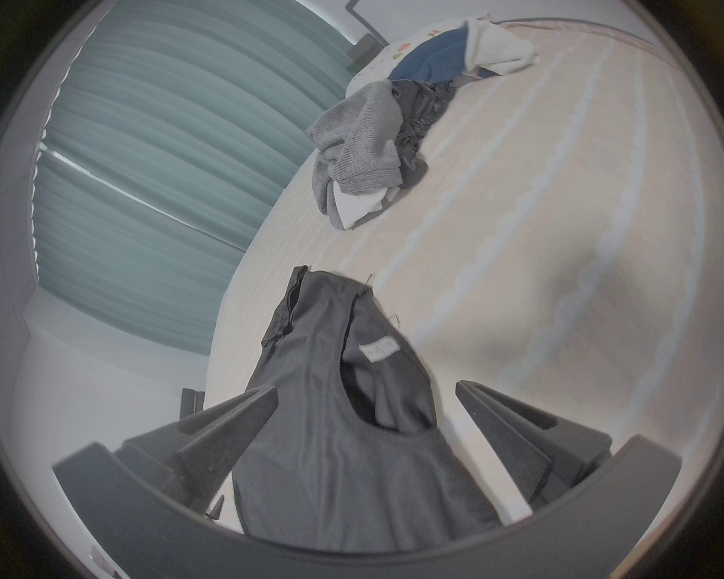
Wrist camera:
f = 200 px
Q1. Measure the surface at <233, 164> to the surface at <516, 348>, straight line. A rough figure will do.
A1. Around 1.58 m.

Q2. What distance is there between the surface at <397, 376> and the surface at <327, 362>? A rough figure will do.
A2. Around 0.09 m.

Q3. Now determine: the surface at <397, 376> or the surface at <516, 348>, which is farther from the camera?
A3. The surface at <397, 376>.

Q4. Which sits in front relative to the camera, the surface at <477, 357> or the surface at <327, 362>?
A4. The surface at <477, 357>.

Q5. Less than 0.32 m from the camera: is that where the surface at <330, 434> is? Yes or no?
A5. Yes.

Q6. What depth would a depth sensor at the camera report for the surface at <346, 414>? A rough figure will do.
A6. Around 0.17 m.

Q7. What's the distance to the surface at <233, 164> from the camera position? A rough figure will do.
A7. Around 1.01 m.

